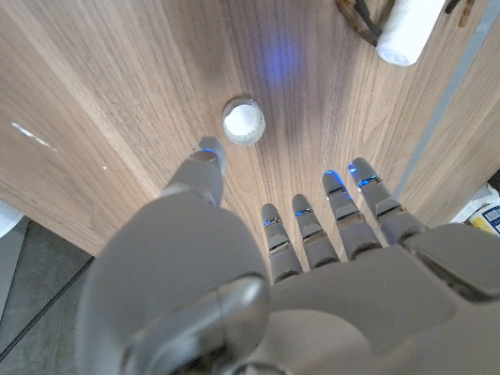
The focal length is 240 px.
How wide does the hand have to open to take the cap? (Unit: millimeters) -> about 37 mm
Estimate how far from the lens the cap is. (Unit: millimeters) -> about 204 mm
